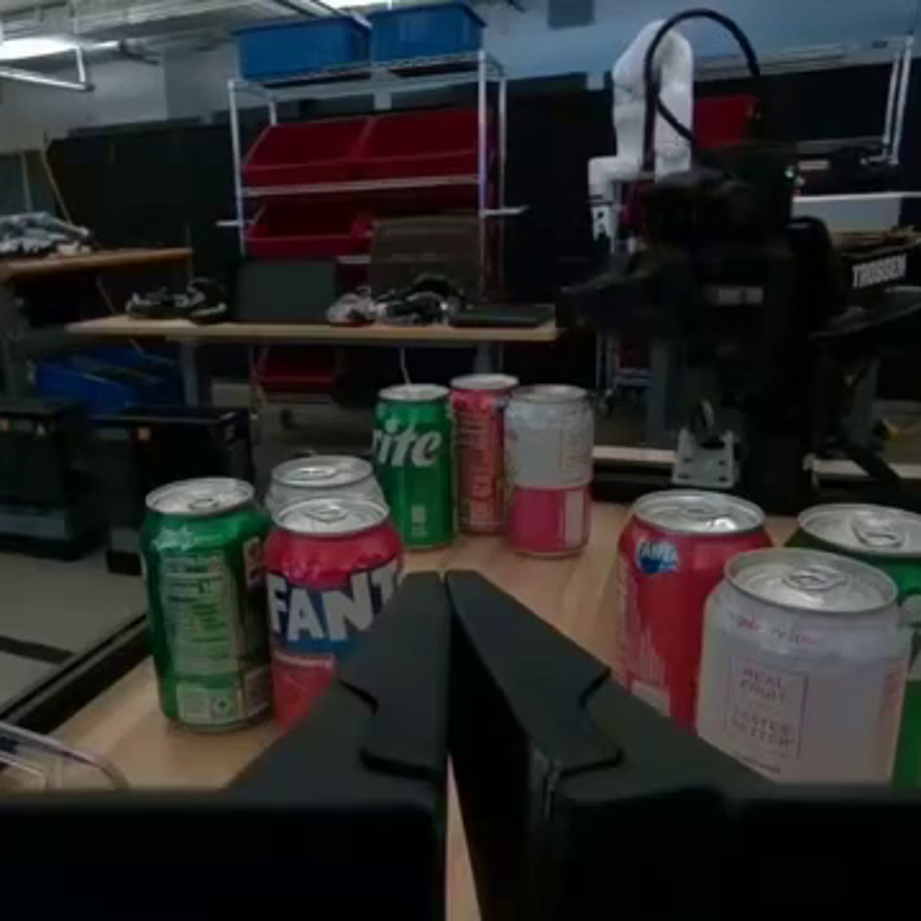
If this photo were rotated 90 degrees counterclockwise, would the green can at (205, 528) end up nearer the top or bottom?
bottom
If the photo were a map with north at the top, would the green can at (205, 528) be south of the silver-white can at (802, 674)?
no
If columns are counted from the image's right edge, is the green can at (205, 528)'s column number minus the silver-white can at (802, 674)'s positive or negative?
positive
